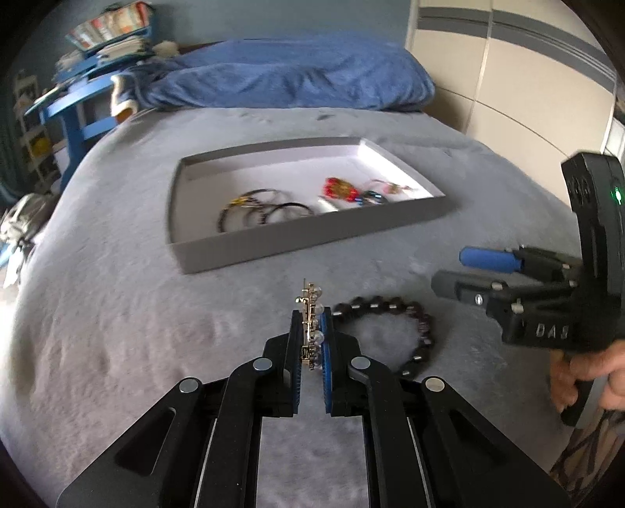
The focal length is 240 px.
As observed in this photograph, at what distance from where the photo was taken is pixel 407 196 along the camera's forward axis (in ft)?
0.988

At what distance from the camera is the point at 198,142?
412 millimetres

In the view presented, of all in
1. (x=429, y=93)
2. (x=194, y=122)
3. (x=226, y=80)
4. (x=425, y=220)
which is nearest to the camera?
(x=425, y=220)

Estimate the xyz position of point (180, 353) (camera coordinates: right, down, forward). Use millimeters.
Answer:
(-90, 65, 137)

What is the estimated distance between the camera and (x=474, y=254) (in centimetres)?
18.0

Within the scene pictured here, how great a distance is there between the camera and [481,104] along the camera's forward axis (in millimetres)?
994

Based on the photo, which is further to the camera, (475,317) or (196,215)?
(196,215)

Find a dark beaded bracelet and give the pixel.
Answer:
(423, 328)

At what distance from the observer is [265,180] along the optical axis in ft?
0.980

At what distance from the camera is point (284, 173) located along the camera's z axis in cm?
31.5

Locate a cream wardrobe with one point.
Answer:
(527, 78)

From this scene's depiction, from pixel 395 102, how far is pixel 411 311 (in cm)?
98.4

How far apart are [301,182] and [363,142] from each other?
0.150m

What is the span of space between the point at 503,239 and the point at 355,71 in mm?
933

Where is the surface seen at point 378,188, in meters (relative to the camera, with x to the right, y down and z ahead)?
(0.089, -0.093, 0.305)

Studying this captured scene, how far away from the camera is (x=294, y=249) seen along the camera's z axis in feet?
0.697

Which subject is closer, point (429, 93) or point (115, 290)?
point (115, 290)

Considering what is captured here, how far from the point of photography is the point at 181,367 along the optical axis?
131 millimetres

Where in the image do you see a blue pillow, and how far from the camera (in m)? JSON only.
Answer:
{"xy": [296, 74], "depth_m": 0.742}

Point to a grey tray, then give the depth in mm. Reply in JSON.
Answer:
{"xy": [312, 242], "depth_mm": 215}

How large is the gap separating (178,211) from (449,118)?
180.6 centimetres
